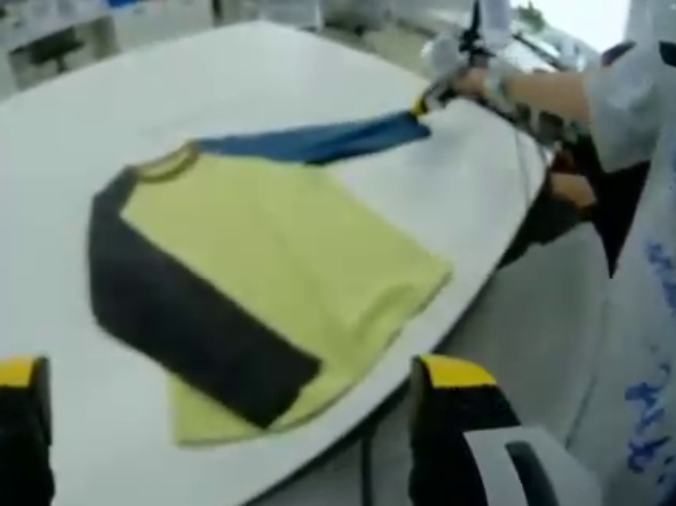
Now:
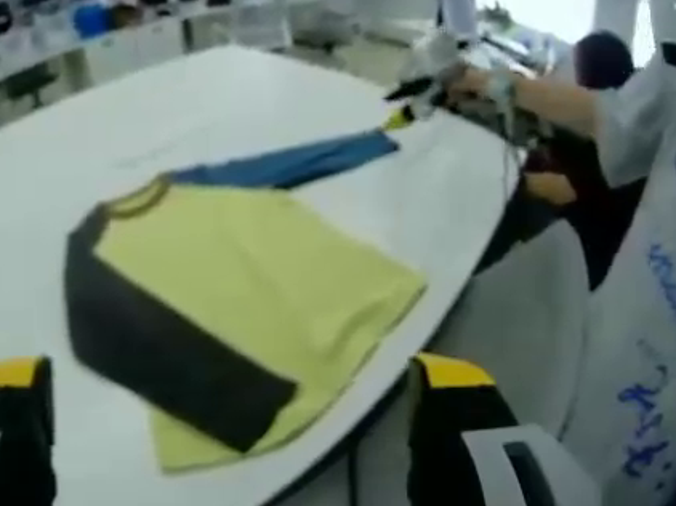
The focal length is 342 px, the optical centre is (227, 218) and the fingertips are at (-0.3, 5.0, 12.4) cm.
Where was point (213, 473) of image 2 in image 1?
[231, 448]
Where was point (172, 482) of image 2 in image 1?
[188, 456]
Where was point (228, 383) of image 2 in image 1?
[250, 358]
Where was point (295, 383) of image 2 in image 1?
[320, 360]
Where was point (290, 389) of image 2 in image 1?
[315, 366]
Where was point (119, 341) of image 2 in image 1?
[142, 308]
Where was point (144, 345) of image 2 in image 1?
[167, 313]
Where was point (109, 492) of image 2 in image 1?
[122, 464]
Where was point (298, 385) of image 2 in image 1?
[323, 362]
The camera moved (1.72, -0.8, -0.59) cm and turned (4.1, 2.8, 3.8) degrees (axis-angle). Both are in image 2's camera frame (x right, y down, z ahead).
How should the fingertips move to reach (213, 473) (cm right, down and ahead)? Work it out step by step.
Same point in image 1: (231, 448)
Lens distortion: too large to triangulate
Estimated depth ≈ 24.3 cm
Right of the camera ≈ -1.3 cm
Down from the camera ≈ 22.7 cm
Offset = (right, down, depth) − fingertips = (-1.3, 22.7, 24.3) − (-0.3, 5.0, 12.4) = (-1.0, 17.7, 11.9) cm
Between the fingers? no
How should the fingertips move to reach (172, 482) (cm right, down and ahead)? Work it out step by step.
Same point in image 1: (188, 456)
Lens distortion: too large to triangulate
Estimated depth ≈ 23.6 cm
Right of the camera ≈ -5.0 cm
Down from the camera ≈ 23.7 cm
Offset = (right, down, depth) − fingertips = (-5.0, 23.7, 23.6) − (-0.3, 5.0, 12.4) = (-4.7, 18.7, 11.2) cm
Between the fingers? no
